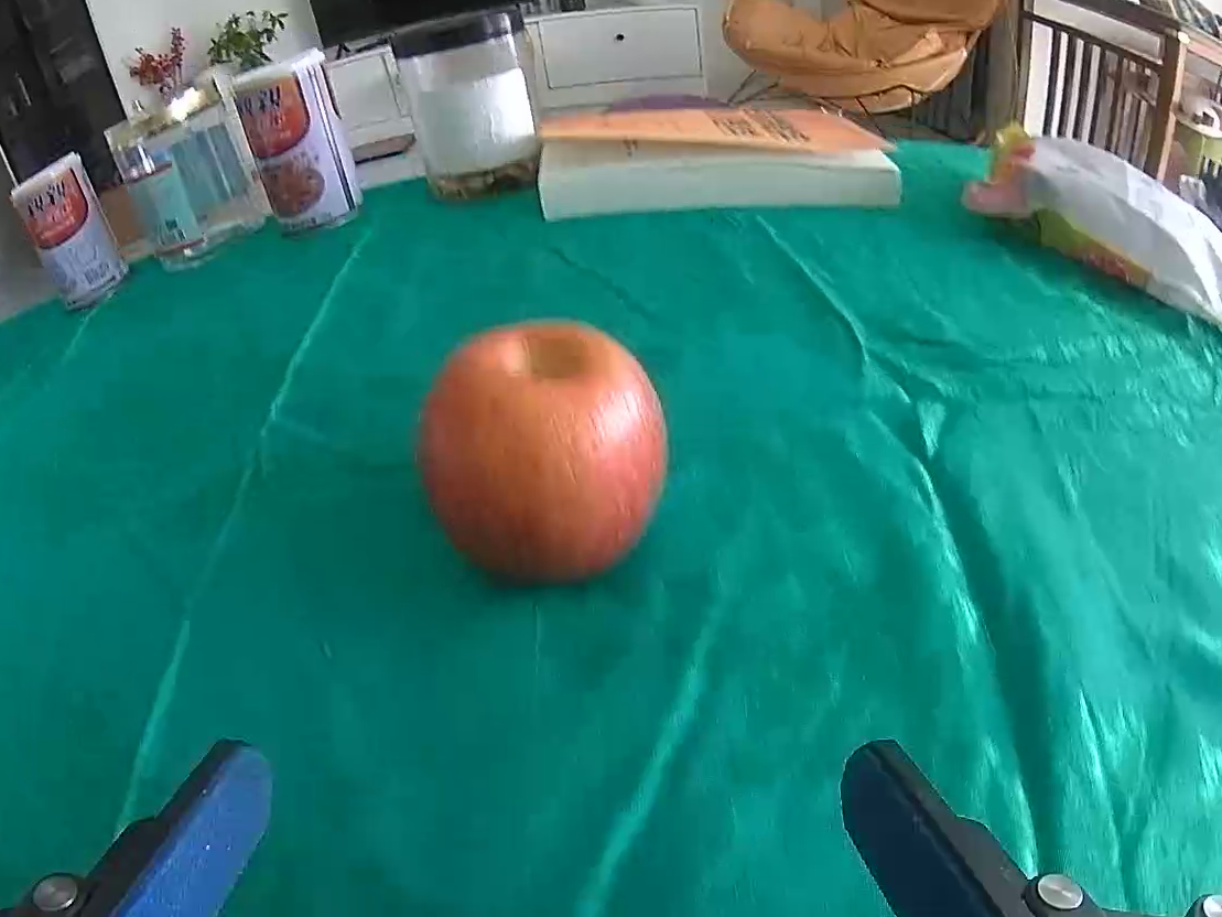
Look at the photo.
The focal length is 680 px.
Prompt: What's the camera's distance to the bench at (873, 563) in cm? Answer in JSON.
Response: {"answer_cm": 16.8}

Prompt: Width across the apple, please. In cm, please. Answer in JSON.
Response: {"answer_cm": 6.0}

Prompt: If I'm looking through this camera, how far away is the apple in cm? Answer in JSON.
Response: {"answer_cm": 14.7}

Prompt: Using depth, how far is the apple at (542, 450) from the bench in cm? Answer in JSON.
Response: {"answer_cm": 9.5}

